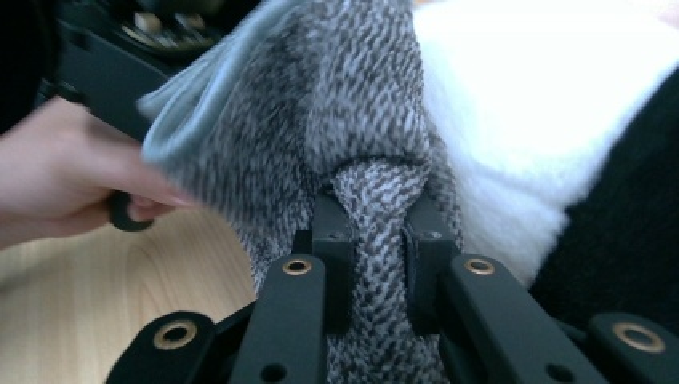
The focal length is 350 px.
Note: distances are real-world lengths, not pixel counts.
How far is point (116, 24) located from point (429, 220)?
12.8 cm

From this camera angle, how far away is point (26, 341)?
0.22m

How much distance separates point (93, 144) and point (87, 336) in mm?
143

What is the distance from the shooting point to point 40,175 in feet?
0.48

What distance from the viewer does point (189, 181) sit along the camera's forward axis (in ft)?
0.29

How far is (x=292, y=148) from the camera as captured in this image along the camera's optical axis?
94mm

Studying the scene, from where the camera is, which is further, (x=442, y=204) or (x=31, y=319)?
(x=31, y=319)

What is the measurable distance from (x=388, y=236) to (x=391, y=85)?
3.6 cm

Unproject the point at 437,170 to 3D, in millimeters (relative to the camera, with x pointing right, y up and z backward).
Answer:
(28, 6, -98)

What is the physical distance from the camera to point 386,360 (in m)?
0.08

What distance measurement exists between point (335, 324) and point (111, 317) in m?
0.20

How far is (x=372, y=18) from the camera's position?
84 mm

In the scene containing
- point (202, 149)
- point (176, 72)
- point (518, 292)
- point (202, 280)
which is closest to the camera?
point (518, 292)

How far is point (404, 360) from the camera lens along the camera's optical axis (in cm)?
7.8

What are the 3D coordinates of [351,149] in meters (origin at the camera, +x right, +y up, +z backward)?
(0.003, 0.011, -0.086)

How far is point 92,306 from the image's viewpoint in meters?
0.23

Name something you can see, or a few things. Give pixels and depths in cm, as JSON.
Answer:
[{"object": "grey knit cloth", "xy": [345, 104], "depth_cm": 8.5}]

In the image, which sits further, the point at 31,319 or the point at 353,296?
the point at 31,319
